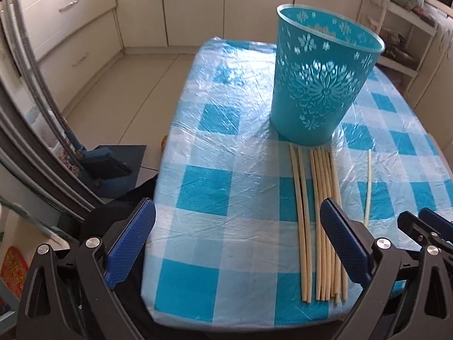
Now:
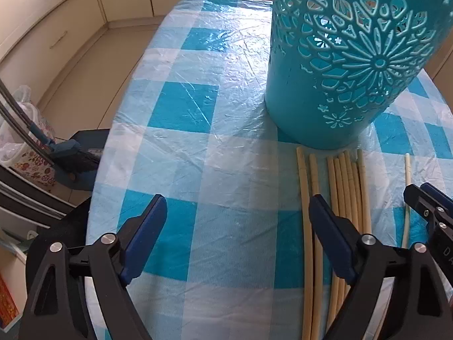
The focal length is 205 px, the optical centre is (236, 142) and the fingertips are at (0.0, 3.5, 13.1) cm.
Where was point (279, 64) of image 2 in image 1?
[278, 95]
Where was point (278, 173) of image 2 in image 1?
[279, 158]
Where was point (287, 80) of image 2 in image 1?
[282, 103]
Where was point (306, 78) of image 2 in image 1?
[292, 101]
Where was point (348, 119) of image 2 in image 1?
[317, 123]
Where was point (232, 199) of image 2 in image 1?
[252, 170]
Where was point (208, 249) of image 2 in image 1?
[240, 196]
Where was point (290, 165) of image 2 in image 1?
[286, 153]
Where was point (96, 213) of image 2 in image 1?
[165, 179]
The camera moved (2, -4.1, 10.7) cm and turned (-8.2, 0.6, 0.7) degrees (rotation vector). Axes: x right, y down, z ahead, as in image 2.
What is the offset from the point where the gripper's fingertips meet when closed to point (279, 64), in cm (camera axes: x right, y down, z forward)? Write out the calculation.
In image 1: (278, 95)
Lens distortion: small
Corrected for the turn = (278, 95) rotated by (8.2, -0.6, -0.7) degrees = (277, 62)
Shift in x = 277 - 279 = -2 px, too small to triangulate
Depth ≈ 12.6 cm
Right of the camera ≈ 2.8 cm
Down from the camera ≈ -5.1 cm
From the fingertips = (right, down, depth) - fingertips = (2.8, -5.1, 12.6) - (0.0, 3.5, 13.1) = (2.8, -8.6, -0.5) cm
Between the fingers? no
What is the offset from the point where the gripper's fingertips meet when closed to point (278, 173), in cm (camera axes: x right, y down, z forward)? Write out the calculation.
In image 1: (279, 158)
Lens distortion: small
Corrected for the turn = (279, 158) rotated by (8.2, -0.6, -0.7) degrees = (277, 128)
Shift in y = 128 - 173 = -45 px
Pixels from centre = 128 - 142 = -14 px
Depth = (focal length * move down - pixels from centre * move ahead) / shift = (205 * (-4.1) - (-14) * 10.7) / (-45) = (-840.5 - (-149.8)) / (-45) = -690.7 / (-45) = 15.3 cm
Right of the camera = (x - centre x) * depth / focal length = (278 - 236) * 15.3 / 205 = 3.1 cm
Down from the camera = (y - centre y) * depth / focal length = (173 - 142) * 15.3 / 205 = 2.3 cm
From the fingertips = (right, down, depth) - fingertips = (3.1, 2.3, 15.3) - (0.0, 3.5, 13.1) = (3.1, -1.2, 2.2) cm
Between the fingers? no
